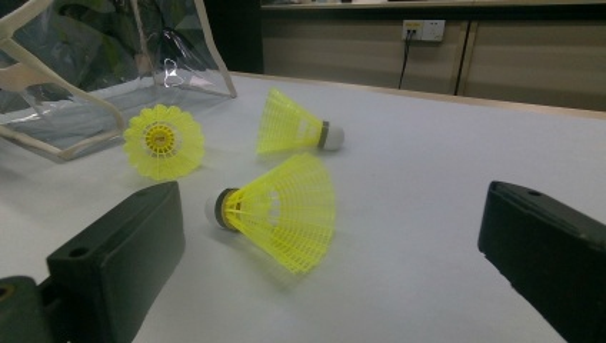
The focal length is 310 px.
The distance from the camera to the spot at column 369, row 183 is 24.9cm.
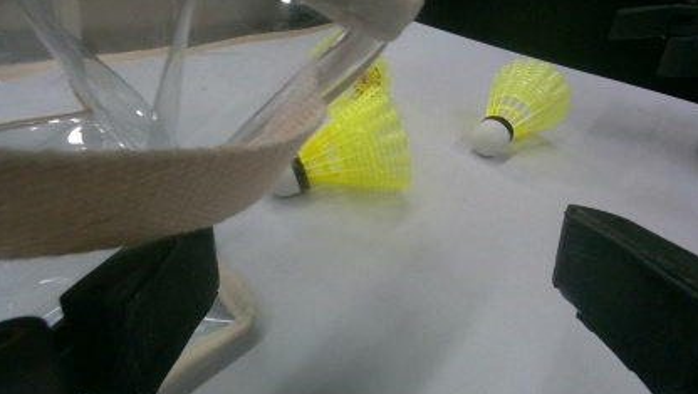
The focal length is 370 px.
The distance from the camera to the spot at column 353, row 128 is 20.2cm.
